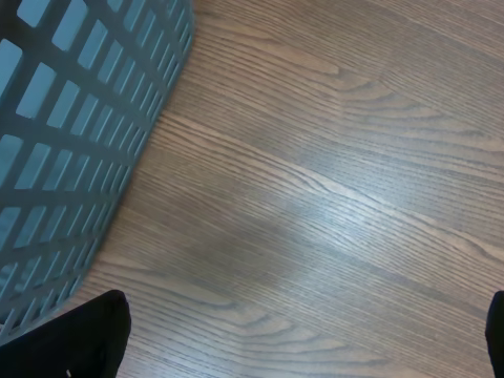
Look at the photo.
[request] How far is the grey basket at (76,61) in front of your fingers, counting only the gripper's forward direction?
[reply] Around 0.119 meters to go.
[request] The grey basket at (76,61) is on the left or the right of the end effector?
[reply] For the grey basket at (76,61), it's left.
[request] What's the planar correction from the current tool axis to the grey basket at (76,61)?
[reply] Move the gripper 0.119 meters to the left and 0.055 meters up.
